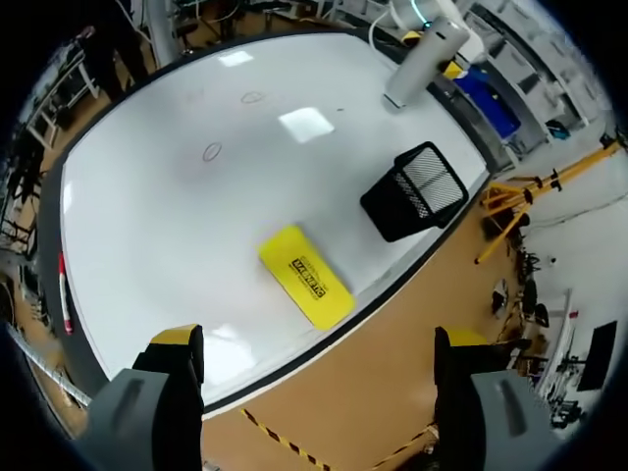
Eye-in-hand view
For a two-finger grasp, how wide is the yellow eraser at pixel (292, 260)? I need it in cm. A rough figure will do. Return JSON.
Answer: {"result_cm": 5}
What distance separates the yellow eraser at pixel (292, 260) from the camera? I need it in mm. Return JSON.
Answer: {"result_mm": 203}
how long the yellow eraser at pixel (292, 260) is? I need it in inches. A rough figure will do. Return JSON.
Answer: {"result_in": 4}
